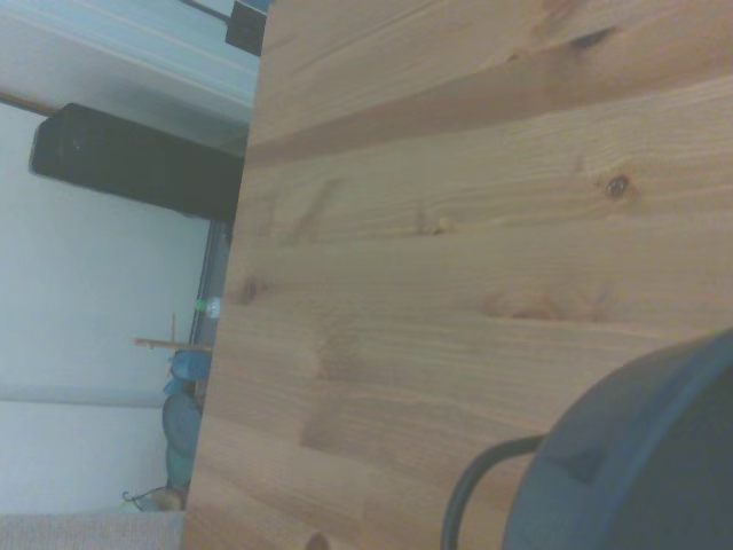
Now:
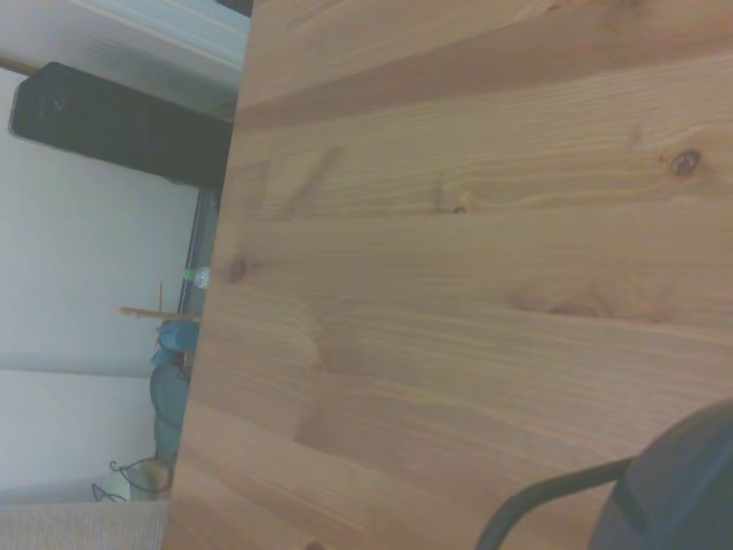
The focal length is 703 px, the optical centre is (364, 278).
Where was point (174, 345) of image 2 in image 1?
[186, 375]
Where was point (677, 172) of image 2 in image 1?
[610, 194]
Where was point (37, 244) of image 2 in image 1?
[54, 278]
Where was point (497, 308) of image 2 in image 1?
[471, 316]
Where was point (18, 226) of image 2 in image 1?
[37, 261]
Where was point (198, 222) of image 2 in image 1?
[210, 255]
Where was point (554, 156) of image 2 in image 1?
[515, 184]
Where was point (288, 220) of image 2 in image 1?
[291, 246]
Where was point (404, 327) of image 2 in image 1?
[394, 336]
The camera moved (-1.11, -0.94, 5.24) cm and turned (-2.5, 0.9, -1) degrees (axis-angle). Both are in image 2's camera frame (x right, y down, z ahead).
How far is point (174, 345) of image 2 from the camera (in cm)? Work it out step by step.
In image 1: (186, 375)
Lens distortion: small
Corrected for the turn = (186, 375) rotated by (2.5, -0.9, 1) degrees = (174, 341)
Shift in y = 341 - 345 = -4 px, too small to triangulate
Estimated depth ≈ 283.8 cm
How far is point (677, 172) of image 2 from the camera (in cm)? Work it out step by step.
In image 1: (610, 194)
Lens distortion: small
Corrected for the turn = (610, 194) rotated by (2.5, -0.9, 1) degrees = (601, 167)
Shift in x = 601 - 677 = -76 px
Pixels from centre = 601 - 364 = 237 px
Depth = (focal length · move right - pixels from centre · move ahead) / shift = (703 · (-1.11) - 237 · 5.24) / (-76) = (-780.33 - 1241.88) / (-76) = -2022.21 / (-76) = 26.6 cm
